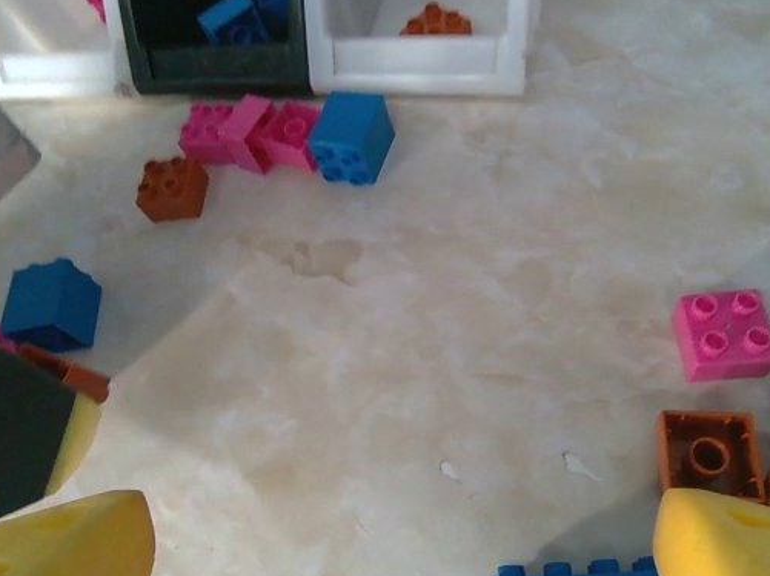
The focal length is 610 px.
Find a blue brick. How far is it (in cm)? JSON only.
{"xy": [54, 300], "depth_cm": 30.5}
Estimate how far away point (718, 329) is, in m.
0.241
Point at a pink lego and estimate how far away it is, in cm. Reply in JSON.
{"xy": [724, 331], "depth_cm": 24.0}
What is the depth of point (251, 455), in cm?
27.7
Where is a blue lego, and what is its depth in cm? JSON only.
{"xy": [351, 139], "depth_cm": 31.7}
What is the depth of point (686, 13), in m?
0.355
